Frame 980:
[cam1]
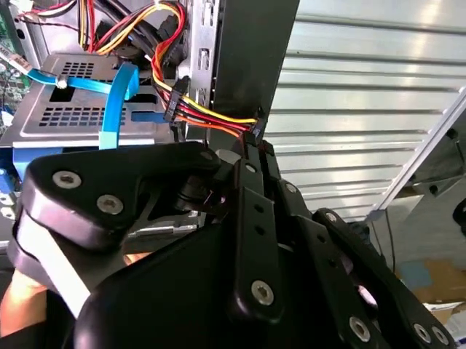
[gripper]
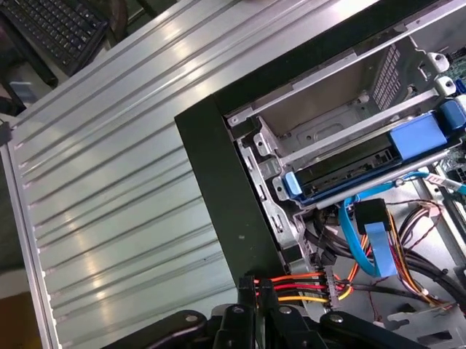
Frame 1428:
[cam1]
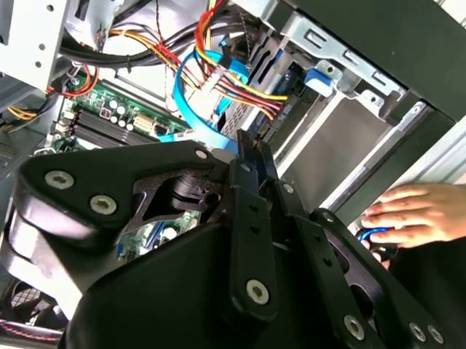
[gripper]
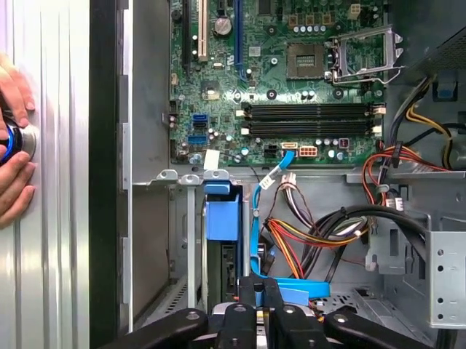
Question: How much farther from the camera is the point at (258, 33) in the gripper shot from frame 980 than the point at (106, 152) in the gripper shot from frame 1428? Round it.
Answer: 8 inches

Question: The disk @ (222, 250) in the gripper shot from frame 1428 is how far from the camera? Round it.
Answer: about 8 inches

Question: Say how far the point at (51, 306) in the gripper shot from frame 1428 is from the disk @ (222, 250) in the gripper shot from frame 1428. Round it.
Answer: about 12 inches

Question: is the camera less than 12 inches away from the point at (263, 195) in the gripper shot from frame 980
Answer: yes

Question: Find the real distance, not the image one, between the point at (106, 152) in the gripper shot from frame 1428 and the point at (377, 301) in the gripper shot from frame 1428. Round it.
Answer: about 12 inches

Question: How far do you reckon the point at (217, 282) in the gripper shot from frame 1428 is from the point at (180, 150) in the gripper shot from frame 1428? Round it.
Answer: about 7 inches

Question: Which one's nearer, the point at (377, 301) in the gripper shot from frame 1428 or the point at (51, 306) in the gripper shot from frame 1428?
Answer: the point at (377, 301) in the gripper shot from frame 1428

